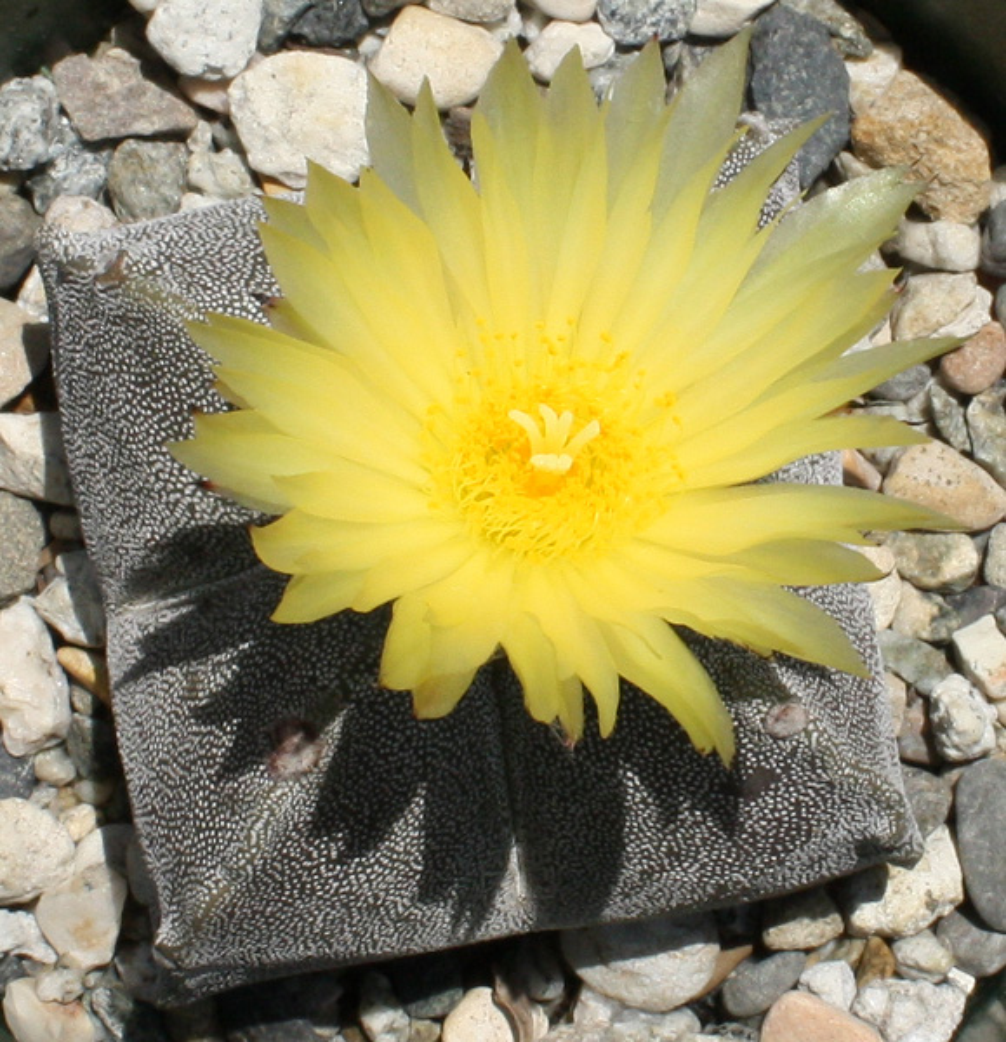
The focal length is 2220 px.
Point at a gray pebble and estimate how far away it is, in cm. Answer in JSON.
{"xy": [761, 982], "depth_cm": 22.1}
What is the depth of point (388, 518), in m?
0.178
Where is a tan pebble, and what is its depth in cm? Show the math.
Position in the image: (926, 148)
Endpoints: (880, 98), (986, 207)
Span in the image = √((986 − 880)² + (207 − 98)²) = 152 px
Physical span ≈ 1.6 cm
Distance from the camera = focal length × physical span ÷ span in the image = 2220 × 1.6 ÷ 152 = 23.4 cm
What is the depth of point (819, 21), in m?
0.234
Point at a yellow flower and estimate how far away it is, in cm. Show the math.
Position in the image: (565, 395)
Endpoints: (179, 452), (935, 342)
Span in the image = √((935 − 179)² + (452 − 342)²) = 764 px
Physical span ≈ 6.1 cm
Distance from the camera = focal length × physical span ÷ span in the image = 2220 × 6.1 ÷ 764 = 17.7 cm
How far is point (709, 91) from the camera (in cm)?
17.7
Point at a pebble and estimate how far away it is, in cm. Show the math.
Position in the image: (647, 959)
Endpoints: (567, 961), (716, 957)
Span in the image = √((716 − 567)² + (961 − 957)²) = 149 px
Physical span ≈ 1.5 cm
Distance from the camera = focal length × physical span ÷ span in the image = 2220 × 1.5 ÷ 149 = 22.3 cm
